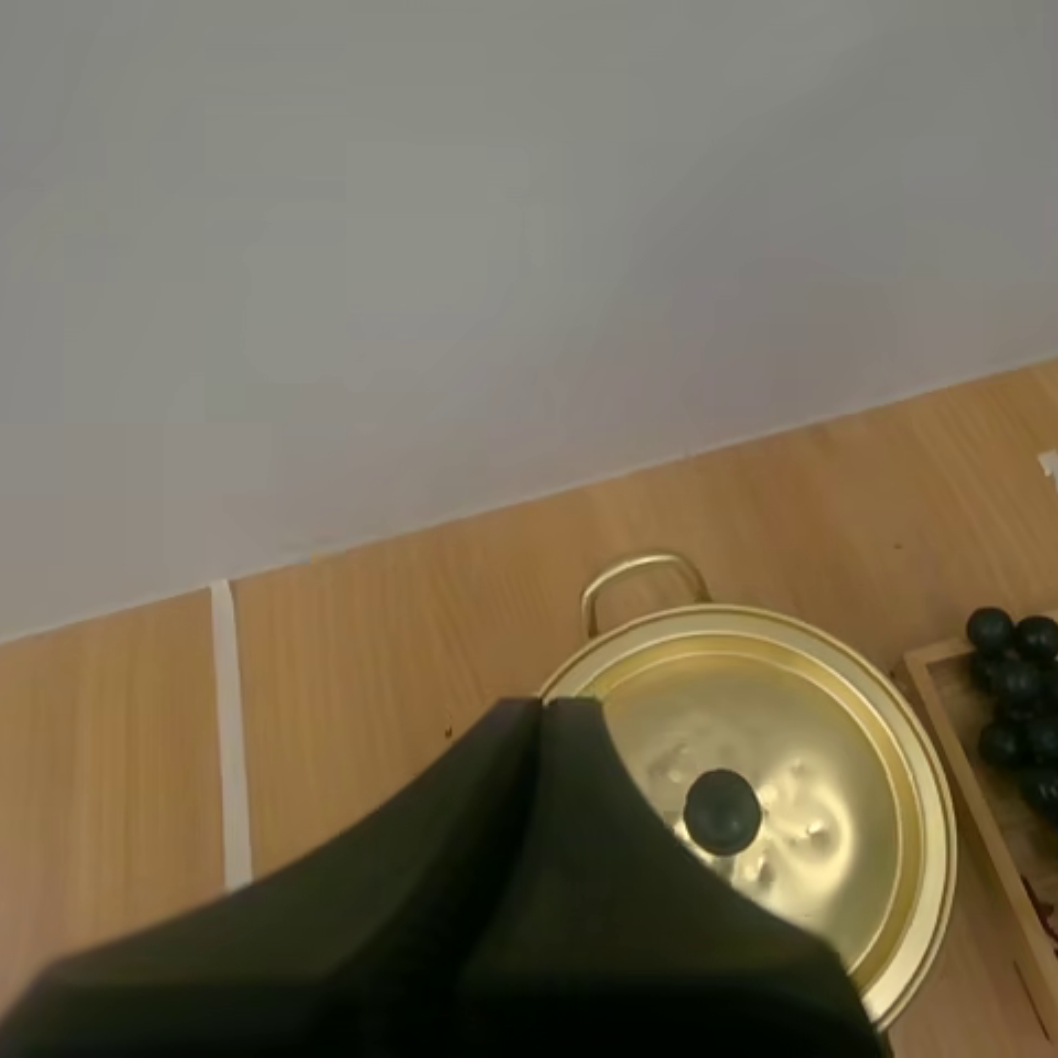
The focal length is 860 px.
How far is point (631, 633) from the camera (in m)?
0.351
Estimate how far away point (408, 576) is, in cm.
45.8
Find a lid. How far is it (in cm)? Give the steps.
Location: (805, 761)
Edge pixels: (633, 620), (950, 914)
Apparent span = sqrt((950 - 633)^2 + (914 - 620)^2) = 432 px
Actual span ≈ 15.8 cm
Depth = focal length * actual span / apparent span = 860 * 15.8 / 432 = 31.5 cm
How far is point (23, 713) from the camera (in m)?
0.436
